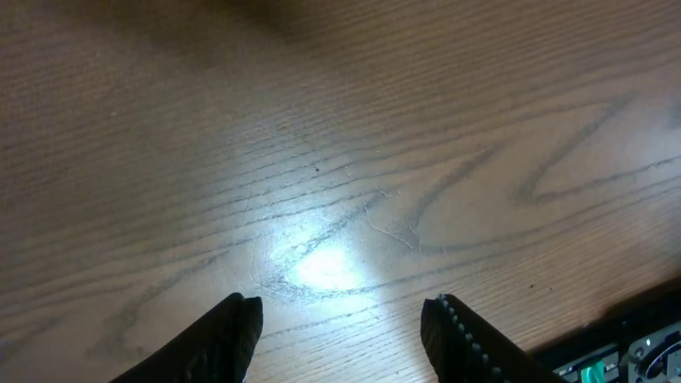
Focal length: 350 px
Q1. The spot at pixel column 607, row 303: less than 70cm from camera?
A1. Yes

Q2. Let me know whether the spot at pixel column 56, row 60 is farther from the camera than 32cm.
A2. No

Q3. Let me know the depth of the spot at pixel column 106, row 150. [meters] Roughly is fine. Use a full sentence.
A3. The distance between the lens and the spot at pixel column 106, row 150 is 0.19m.

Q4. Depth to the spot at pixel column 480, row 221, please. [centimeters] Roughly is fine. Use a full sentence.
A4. In this image, the depth of the spot at pixel column 480, row 221 is roughly 26cm.

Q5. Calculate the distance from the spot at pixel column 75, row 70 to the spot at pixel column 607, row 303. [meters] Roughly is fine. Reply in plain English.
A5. Straight-line distance, the spot at pixel column 75, row 70 to the spot at pixel column 607, row 303: 0.44m.

